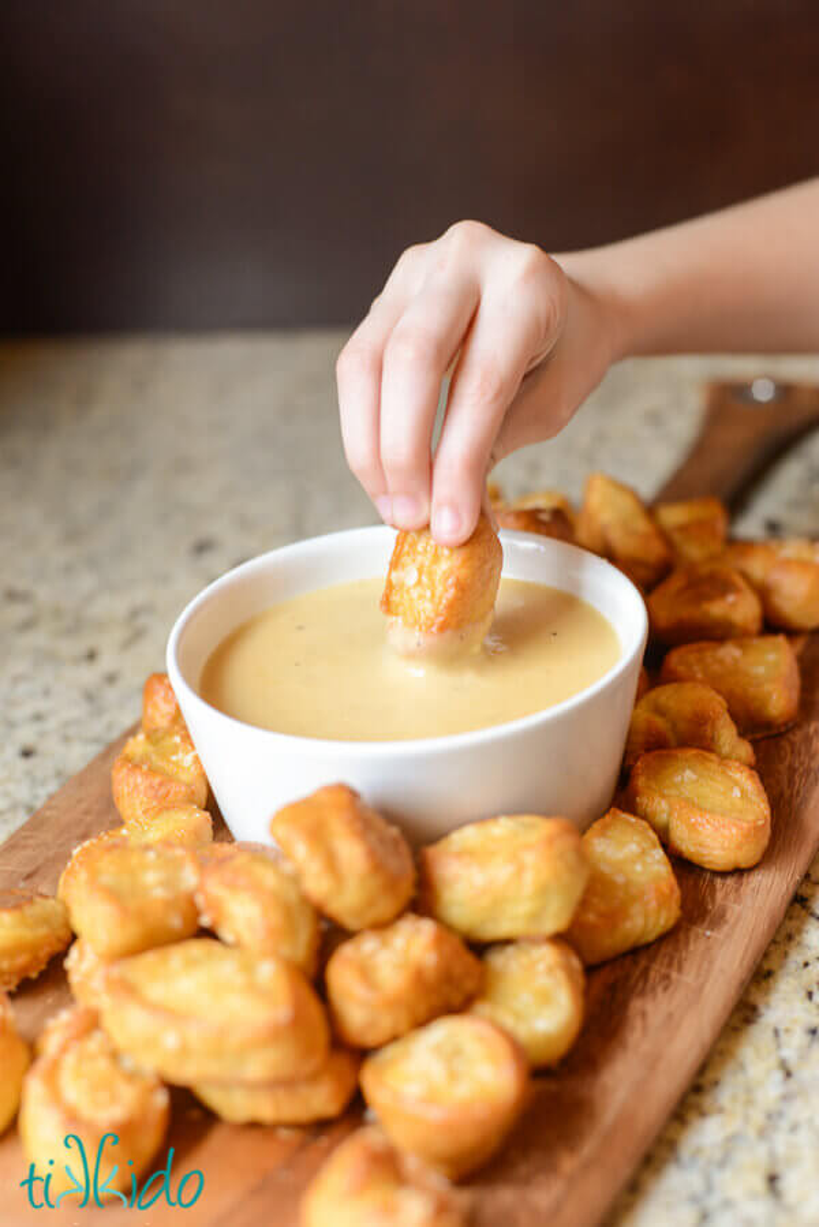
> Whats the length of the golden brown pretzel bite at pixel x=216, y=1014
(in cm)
Estimated 5 centimetres.
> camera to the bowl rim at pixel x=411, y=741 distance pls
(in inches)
It's 17 inches away.
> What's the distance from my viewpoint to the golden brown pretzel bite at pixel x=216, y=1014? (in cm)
Depth: 38 centimetres.
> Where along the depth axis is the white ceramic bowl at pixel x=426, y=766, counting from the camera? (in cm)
Estimated at 42 centimetres.
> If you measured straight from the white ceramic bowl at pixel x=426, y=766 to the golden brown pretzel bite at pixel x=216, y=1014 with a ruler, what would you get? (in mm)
They're about 80 millimetres apart.
